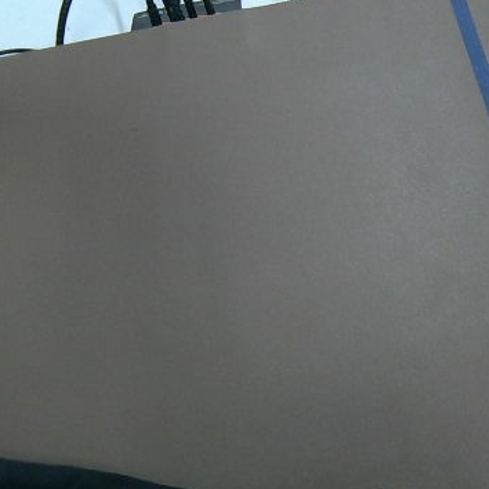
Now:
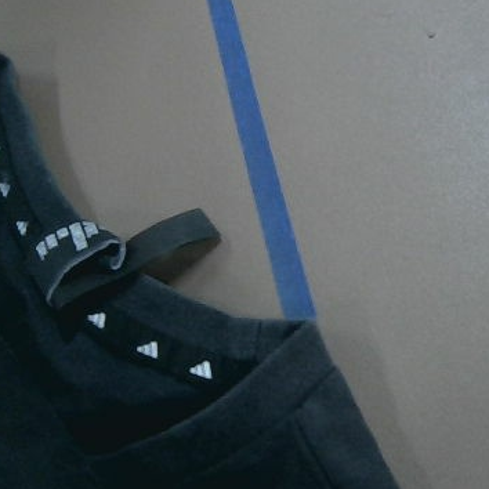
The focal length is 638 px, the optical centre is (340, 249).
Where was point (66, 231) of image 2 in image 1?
out of view
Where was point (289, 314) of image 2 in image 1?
out of view
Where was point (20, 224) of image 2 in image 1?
out of view
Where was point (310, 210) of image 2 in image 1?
out of view
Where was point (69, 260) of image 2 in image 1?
out of view
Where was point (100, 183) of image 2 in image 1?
out of view
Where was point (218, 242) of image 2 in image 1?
out of view
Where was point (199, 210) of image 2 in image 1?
out of view
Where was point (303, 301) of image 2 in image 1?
out of view
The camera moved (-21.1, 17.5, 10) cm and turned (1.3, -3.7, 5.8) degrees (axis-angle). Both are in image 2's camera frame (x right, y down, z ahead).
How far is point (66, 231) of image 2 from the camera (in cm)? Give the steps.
Match in image 1: out of view, so can't triangulate
Depth ≈ 21.1 cm
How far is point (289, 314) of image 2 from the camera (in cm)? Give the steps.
Match in image 1: out of view, so can't triangulate
Depth ≈ 20.2 cm
